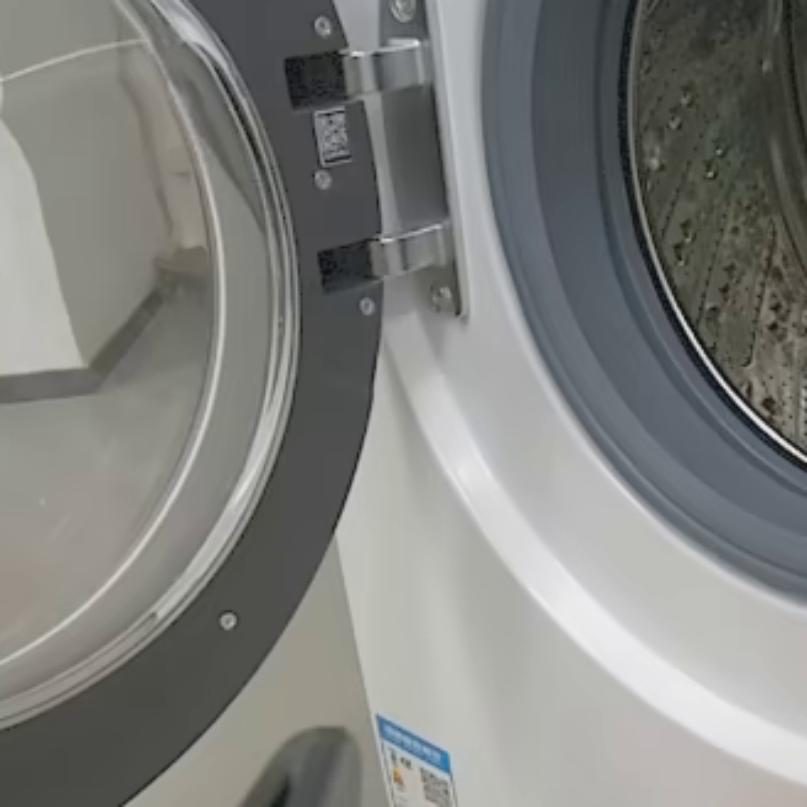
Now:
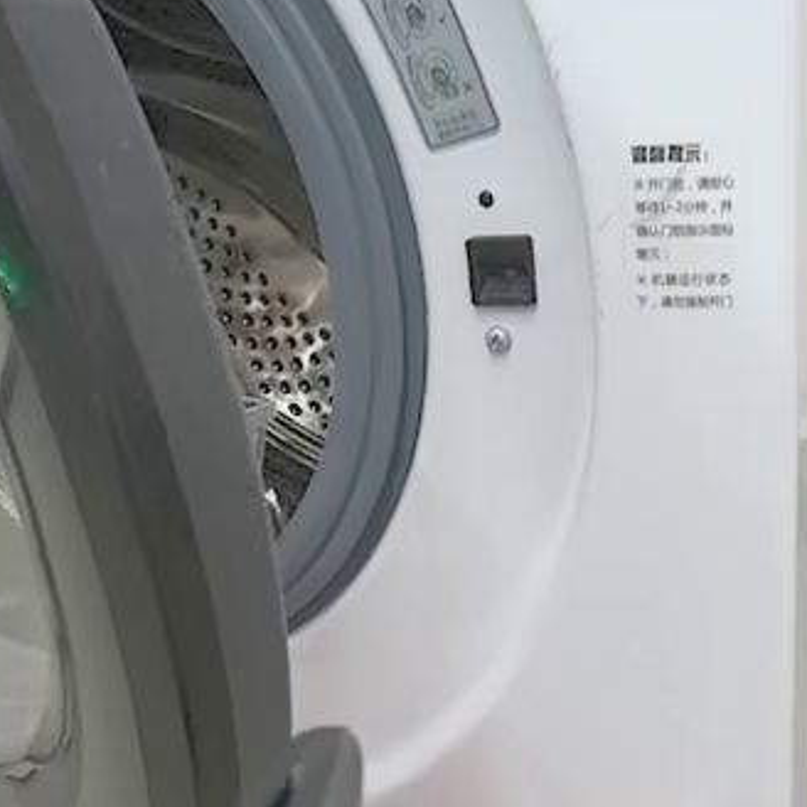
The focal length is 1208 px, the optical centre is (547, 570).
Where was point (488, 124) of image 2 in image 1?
out of view
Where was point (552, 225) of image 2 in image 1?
out of view
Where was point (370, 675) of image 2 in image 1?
out of view
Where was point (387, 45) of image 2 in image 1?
out of view
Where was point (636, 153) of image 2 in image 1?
out of view
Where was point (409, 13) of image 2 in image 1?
out of view
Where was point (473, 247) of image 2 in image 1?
out of view
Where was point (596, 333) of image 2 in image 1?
out of view
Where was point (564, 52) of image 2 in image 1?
out of view
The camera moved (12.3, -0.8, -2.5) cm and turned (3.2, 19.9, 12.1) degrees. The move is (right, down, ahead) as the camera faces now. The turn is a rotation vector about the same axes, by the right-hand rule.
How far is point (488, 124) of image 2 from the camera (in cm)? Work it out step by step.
Same point in image 1: out of view, so can't triangulate
Depth by eye ≈ 35.3 cm
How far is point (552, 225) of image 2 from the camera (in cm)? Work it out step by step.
Same point in image 1: out of view, so can't triangulate
Depth by eye ≈ 36.0 cm
